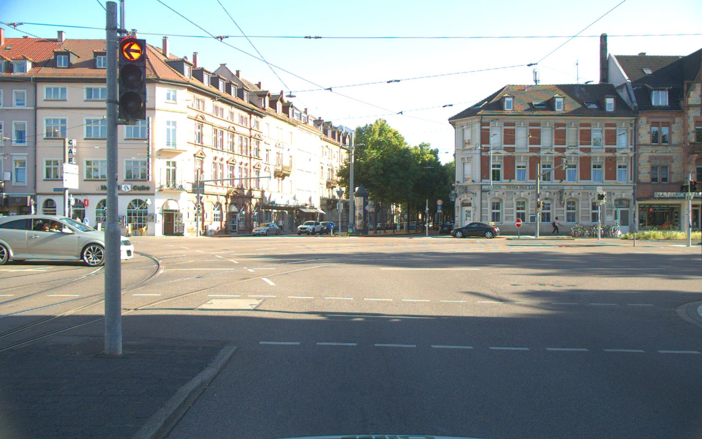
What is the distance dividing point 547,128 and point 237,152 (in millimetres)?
34996

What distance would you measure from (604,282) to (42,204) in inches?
2218

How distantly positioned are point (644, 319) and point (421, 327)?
380 centimetres

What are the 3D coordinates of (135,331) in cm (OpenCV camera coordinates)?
(-277, 138, 740)

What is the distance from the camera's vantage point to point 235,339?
7161 mm

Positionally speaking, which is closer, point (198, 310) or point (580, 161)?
point (198, 310)

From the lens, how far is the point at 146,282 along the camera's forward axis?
12.8 metres

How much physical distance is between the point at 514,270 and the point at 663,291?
458 centimetres

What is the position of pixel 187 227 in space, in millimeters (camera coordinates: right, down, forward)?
(-16899, 1092, 58867)

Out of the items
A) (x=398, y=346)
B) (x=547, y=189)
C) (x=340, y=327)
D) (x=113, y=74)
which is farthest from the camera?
(x=547, y=189)

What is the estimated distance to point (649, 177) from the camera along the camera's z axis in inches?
2292

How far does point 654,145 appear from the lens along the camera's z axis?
5828 centimetres

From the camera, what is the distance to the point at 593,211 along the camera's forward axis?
58438 mm

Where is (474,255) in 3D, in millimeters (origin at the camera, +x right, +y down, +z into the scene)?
(4466, 1437, 22471)

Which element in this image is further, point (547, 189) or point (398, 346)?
point (547, 189)

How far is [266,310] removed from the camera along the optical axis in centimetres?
921

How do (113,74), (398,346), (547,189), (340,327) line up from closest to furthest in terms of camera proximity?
1. (113,74)
2. (398,346)
3. (340,327)
4. (547,189)

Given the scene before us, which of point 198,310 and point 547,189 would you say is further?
point 547,189

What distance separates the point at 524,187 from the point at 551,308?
49.7 m

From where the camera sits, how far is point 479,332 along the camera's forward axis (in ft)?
26.0

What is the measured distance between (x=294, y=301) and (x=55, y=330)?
3823mm

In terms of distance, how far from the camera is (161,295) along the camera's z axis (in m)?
10.6

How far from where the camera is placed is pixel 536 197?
52.9m
